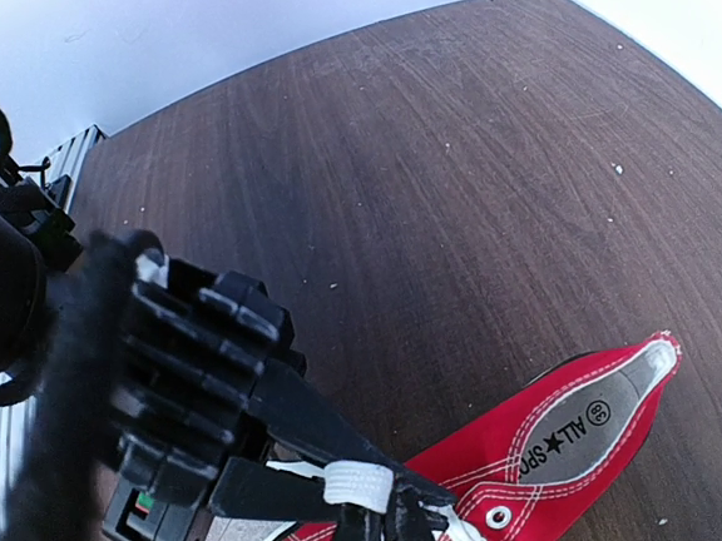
Work out how far the surface at (272,206) is from the camera's viewpoint. Give it in inches. 13.5
Estimate depth: the surface at (291,288). Give it in inches. 11.5
What is the depth value of the surface at (362,94)? Give it in inches. 15.8
depth from camera for the surface at (159,18)
Give it in inches. 17.8
Can you tell if the surface at (250,110) is closer to the camera than the surface at (408,253)? Answer yes or no. No.
